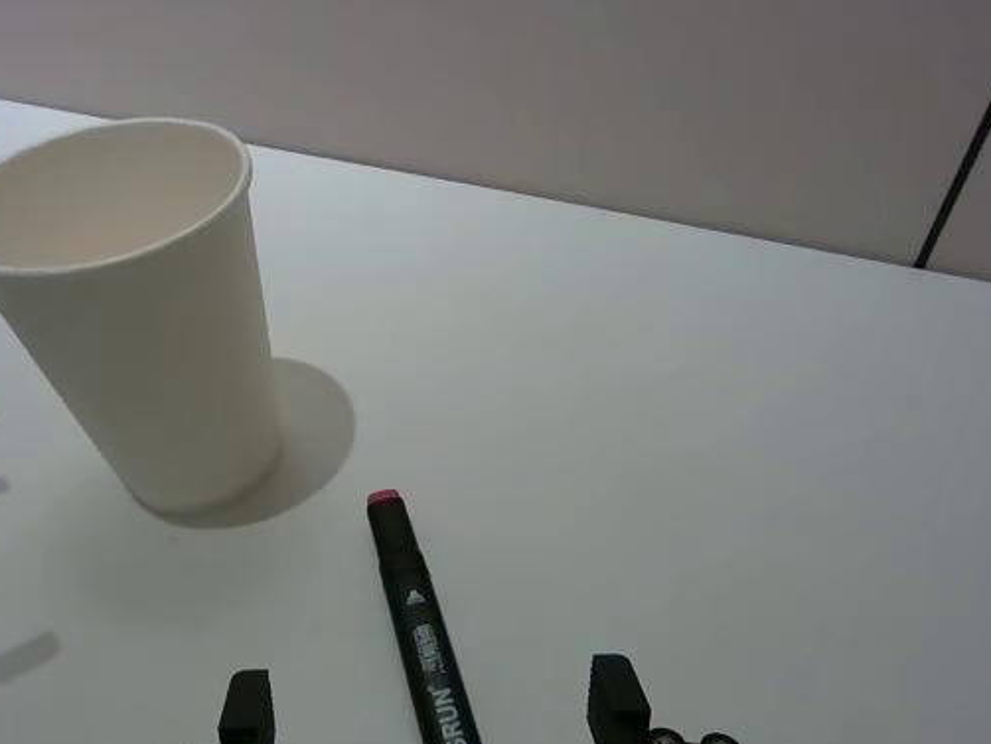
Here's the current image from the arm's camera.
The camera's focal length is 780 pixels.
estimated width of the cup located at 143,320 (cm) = 8.0
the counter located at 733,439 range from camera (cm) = 30.3
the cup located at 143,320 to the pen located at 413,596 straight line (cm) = 11.6
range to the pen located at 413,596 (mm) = 247
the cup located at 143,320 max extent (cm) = 12.6
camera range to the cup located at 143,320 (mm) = 220
